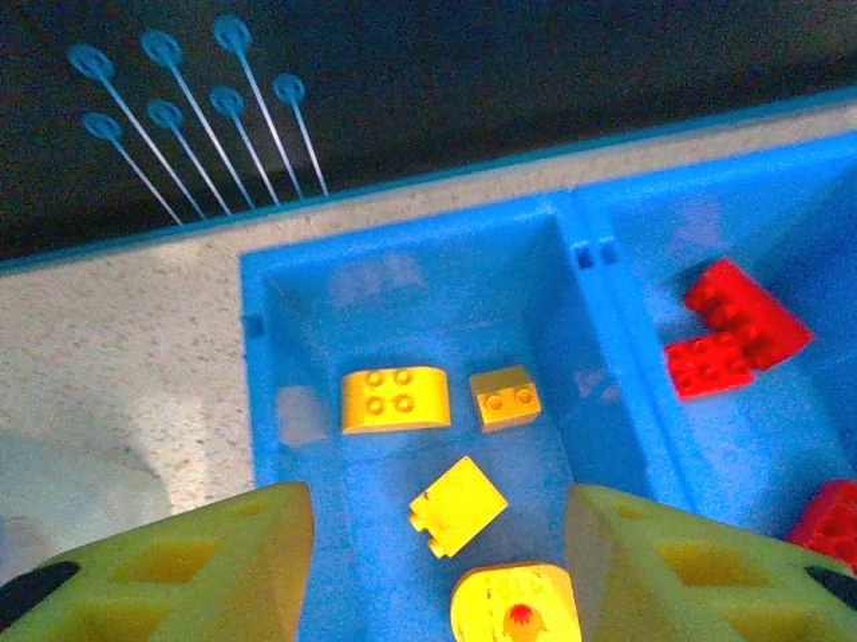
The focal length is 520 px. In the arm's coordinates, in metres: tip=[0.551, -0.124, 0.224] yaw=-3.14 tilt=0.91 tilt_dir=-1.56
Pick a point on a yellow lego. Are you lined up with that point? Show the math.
Yellow lego: at (459, 504)
Going straight down, the gripper lands at: (443, 542)
Offset right in the image ≈ 0.008 m
Offset up in the image ≈ 0.017 m
Image right, in the arm's axes = (cos(yaw), sin(yaw)) = (cos(-3.14), sin(-3.14)) = (-1.000, -0.002)
Image up, in the arm's axes = (-sin(yaw), cos(yaw)) = (0.002, -1.000)
Move = offset right × image right + offset up × image up = 0.008 × (-1.000, -0.002) + 0.017 × (0.002, -1.000) = (-0.008, -0.017) m
New position = tip + move = (0.551, -0.124) + (-0.008, -0.017) = (0.543, -0.141) m
Distance to move = √((-0.008)² + (-0.017)²) = 0.019 m
Lined up (within 0.02 m)? 0.019 < 0.02, so yes
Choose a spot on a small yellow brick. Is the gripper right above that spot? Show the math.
Small yellow brick: at (504, 393)
Going straight down, the gripper lands at: (443, 542)
Offset right in the image ≈ 0.033 m
Offset up in the image ≈ 0.075 m
Image right, in the arm's axes = (cos(yaw), sin(yaw)) = (cos(-3.14), sin(-3.14)) = (-1.000, -0.002)
Image up, in the arm's axes = (-sin(yaw), cos(yaw)) = (0.002, -1.000)
Move = offset right × image right + offset up × image up = 0.033 × (-1.000, -0.002) + 0.075 × (0.002, -1.000) = (-0.033, -0.075) m
New position = tip + move = (0.551, -0.124) + (-0.033, -0.075) = (0.518, -0.199) m
Distance to move = √((-0.033)² + (-0.075)²) = 0.082 m
Lined up (within 0.02 m)? 0.082 ≥ 0.02, so no
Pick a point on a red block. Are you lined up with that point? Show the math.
Red block: at (733, 304)
Going straight down, the gripper lands at: (443, 542)
Offset right in the image ≈ 0.166 m
Offset up in the image ≈ 0.127 m
Image right, in the arm's axes = (cos(yaw), sin(yaw)) = (cos(-3.14), sin(-3.14)) = (-1.000, -0.002)
Image up, in the arm's axes = (-sin(yaw), cos(yaw)) = (0.002, -1.000)
Move = offset right × image right + offset up × image up = 0.166 × (-1.000, -0.002) + 0.127 × (0.002, -1.000) = (-0.166, -0.127) m
New position = tip + move = (0.551, -0.124) + (-0.166, -0.127) = (0.385, -0.251) m
Distance to move = √((-0.166)² + (-0.127)²) = 0.209 m
Lined up (within 0.02 m)? 0.209 ≥ 0.02, so no
